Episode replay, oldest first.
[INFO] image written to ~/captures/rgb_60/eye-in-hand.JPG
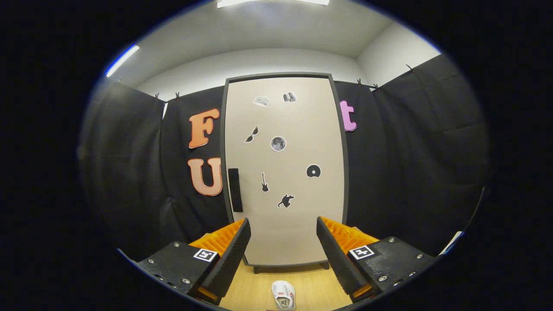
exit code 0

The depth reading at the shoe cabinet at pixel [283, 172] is thirty-nine centimetres.
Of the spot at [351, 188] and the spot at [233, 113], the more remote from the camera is the spot at [351, 188].
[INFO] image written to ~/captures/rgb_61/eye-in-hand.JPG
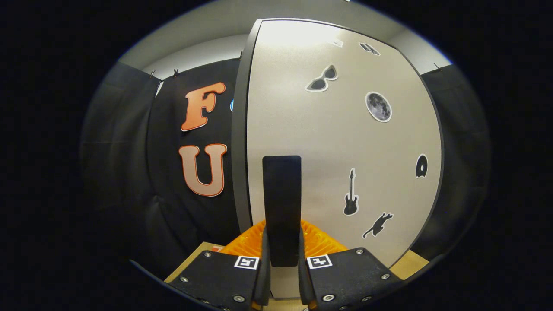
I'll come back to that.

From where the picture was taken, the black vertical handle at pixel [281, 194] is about eleven centimetres away.
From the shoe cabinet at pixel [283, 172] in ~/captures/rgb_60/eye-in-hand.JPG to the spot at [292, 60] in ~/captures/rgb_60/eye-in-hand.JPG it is one hundred fifty-seven centimetres.
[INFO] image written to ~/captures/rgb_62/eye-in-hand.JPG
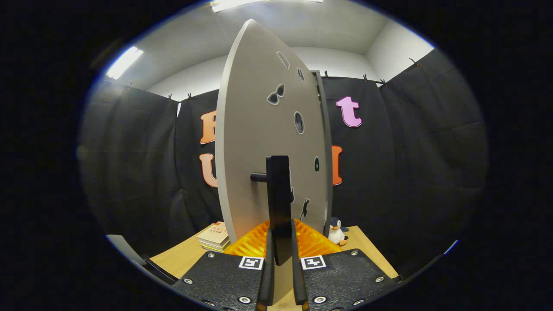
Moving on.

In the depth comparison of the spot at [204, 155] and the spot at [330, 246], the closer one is the spot at [330, 246].
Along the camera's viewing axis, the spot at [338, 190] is eighty-five centimetres out.
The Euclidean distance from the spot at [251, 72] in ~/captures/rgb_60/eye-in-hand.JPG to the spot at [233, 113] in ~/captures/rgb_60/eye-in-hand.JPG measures one hundred nineteen centimetres.
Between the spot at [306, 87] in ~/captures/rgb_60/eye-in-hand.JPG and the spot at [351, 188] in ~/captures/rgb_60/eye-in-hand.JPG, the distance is ninety centimetres.
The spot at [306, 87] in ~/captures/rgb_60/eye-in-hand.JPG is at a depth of thirty-nine centimetres.
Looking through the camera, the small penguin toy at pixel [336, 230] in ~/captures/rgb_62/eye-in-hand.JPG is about sixty centimetres away.
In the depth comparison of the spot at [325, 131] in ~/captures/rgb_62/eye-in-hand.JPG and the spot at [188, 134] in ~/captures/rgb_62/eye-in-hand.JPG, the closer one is the spot at [325, 131] in ~/captures/rgb_62/eye-in-hand.JPG.
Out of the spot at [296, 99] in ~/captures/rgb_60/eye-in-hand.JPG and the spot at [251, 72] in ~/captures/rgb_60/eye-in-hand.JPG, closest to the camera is the spot at [296, 99] in ~/captures/rgb_60/eye-in-hand.JPG.
